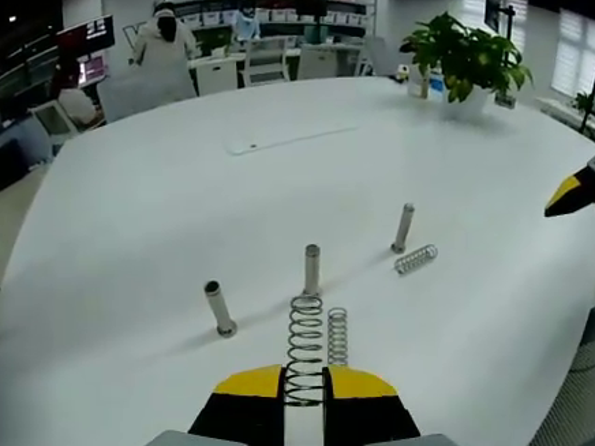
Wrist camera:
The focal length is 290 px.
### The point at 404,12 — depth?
516.3 cm, roughly.

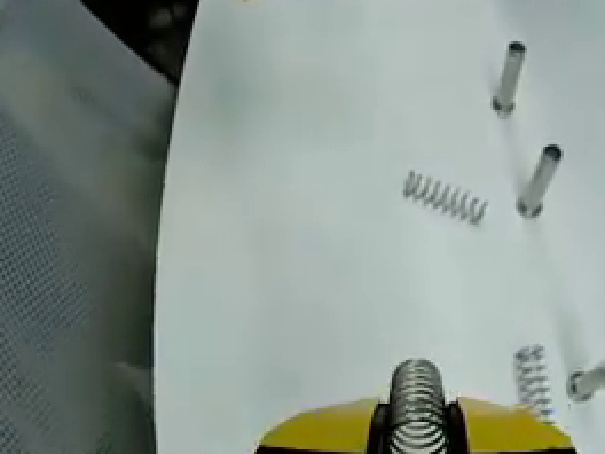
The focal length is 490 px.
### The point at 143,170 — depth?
34.7 cm, roughly.

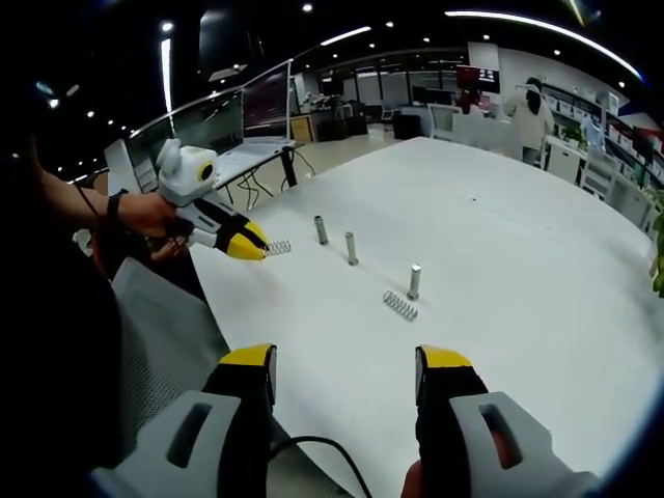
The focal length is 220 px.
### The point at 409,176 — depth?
60.7 cm, roughly.

